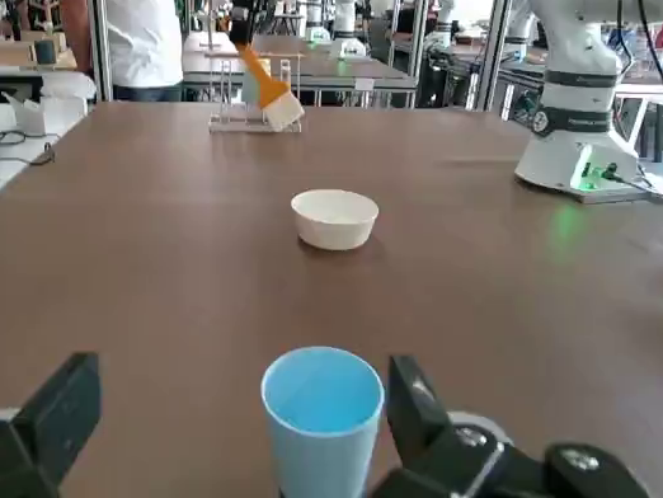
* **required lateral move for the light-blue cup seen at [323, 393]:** Right.
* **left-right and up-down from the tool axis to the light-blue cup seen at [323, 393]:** Right by 40 mm, down by 104 mm.
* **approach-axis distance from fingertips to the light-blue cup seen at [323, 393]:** 169 mm.
